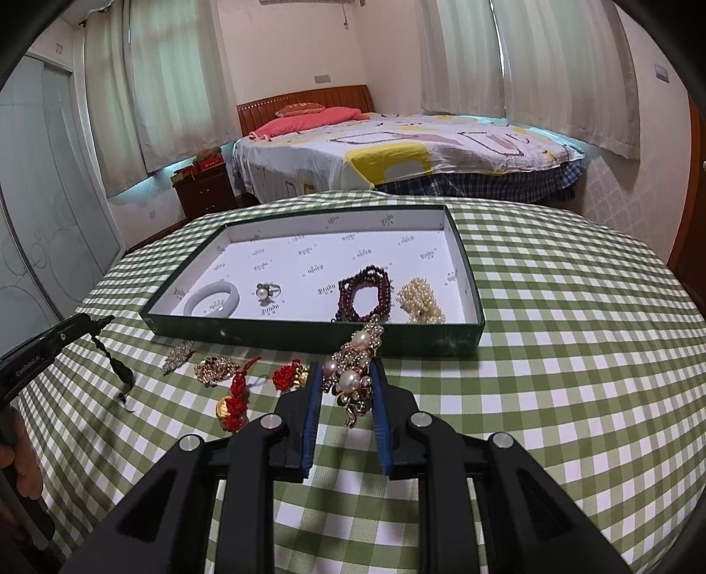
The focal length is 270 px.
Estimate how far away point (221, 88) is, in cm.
155.1
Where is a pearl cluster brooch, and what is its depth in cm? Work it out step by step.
Location: (415, 297)
Endpoints: (407, 311), (434, 297)
Span in pixels = sqrt((434 - 407)**2 + (311 - 297)**2) = 30 px
Physical span ~ 2.5 cm
Depth = focal length * physical span / span in pixels = 270 * 2.5 / 30 = 22.5 cm
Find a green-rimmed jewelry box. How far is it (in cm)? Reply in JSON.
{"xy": [305, 252], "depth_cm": 32.7}
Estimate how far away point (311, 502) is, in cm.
12.1
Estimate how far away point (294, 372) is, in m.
0.186
